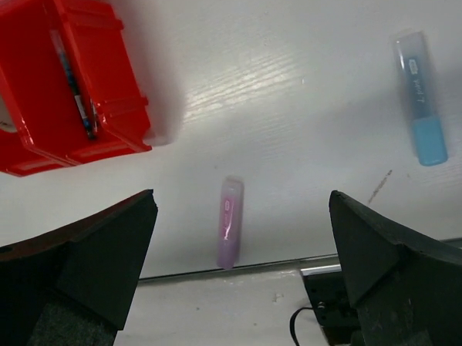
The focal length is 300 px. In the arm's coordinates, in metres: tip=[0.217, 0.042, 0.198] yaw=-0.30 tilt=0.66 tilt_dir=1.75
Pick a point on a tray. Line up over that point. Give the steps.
Tray: at (121, 120)
Going straight down, the gripper lands at: (308, 129)
Error right in the image ≈ -0.186 m
Error up in the image ≈ 0.008 m
Image right, in the arm's axes = (cos(yaw), sin(yaw)) = (cos(-0.30), sin(-0.30)) = (0.955, -0.296)
Image up, in the arm's axes = (-sin(yaw), cos(yaw)) = (0.296, 0.955)
Move = error right × image right + error up × image up = -0.186 × (0.955, -0.296) + 0.008 × (0.296, 0.955) = (-0.175, 0.063) m
Target = tip + move = (0.217, 0.042) + (-0.175, 0.063) = (0.042, 0.105) m
Length of the move = √((-0.175)² + 0.063²) = 0.186 m
Lined up before moving (within 0.02 m)? 0.186 ≥ 0.02, so no
